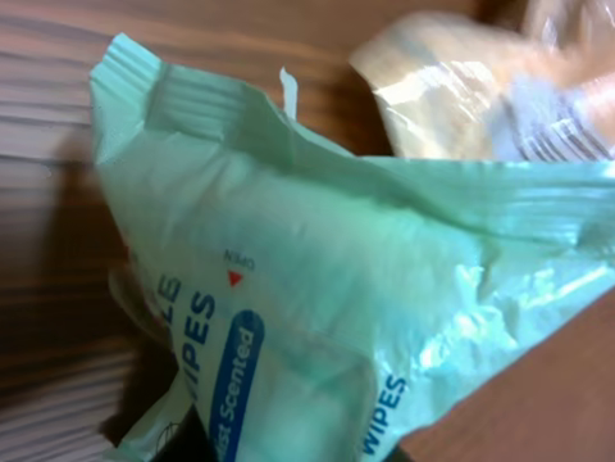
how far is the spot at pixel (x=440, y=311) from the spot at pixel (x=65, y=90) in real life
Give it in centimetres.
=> about 11.0 cm
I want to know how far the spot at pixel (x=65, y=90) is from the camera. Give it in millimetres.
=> about 110 mm
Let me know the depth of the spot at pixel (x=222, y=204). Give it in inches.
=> about 2.9 in
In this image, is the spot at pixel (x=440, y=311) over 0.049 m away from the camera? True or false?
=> true
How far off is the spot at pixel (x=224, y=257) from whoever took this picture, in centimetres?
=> about 6.9 cm
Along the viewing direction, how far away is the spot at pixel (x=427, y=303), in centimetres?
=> about 6.2 cm
